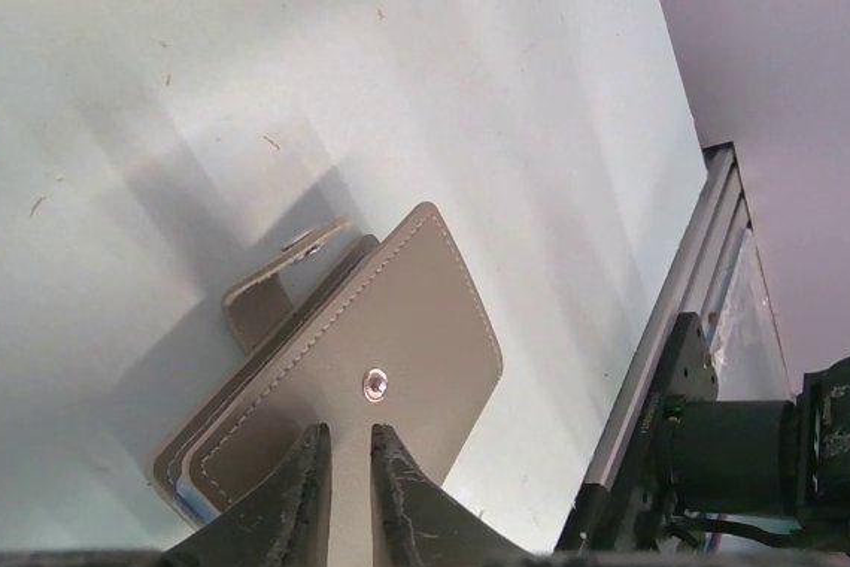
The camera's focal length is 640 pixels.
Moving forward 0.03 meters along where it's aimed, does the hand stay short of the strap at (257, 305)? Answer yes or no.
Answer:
yes
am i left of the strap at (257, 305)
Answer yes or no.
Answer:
no
